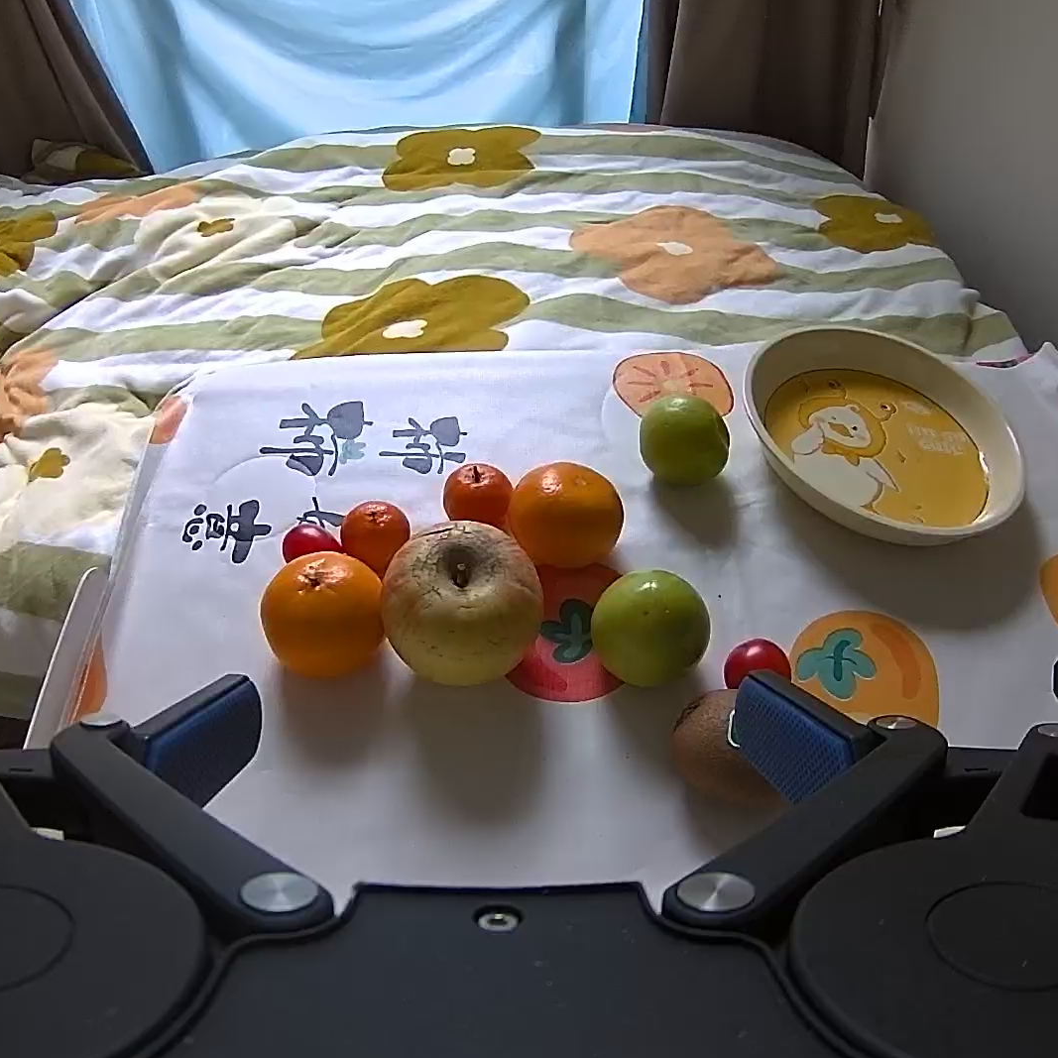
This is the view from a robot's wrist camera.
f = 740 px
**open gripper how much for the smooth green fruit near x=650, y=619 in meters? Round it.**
0.05 m

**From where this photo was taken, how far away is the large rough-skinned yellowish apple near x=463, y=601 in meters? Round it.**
0.30 m

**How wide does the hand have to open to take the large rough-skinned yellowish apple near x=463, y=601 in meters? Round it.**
0.07 m

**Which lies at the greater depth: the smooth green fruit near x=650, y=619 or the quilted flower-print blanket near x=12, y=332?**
the quilted flower-print blanket

